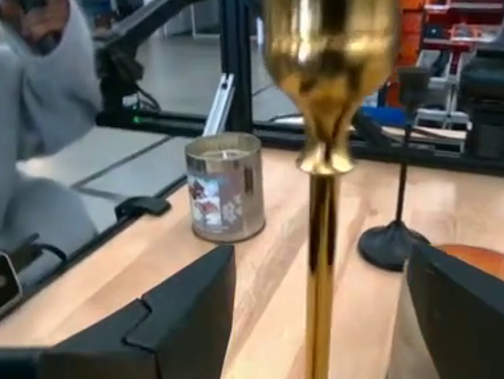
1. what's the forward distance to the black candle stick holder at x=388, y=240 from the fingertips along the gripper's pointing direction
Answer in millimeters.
254
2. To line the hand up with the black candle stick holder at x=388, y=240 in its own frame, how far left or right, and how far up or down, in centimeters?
right: 8.8, down: 12.6
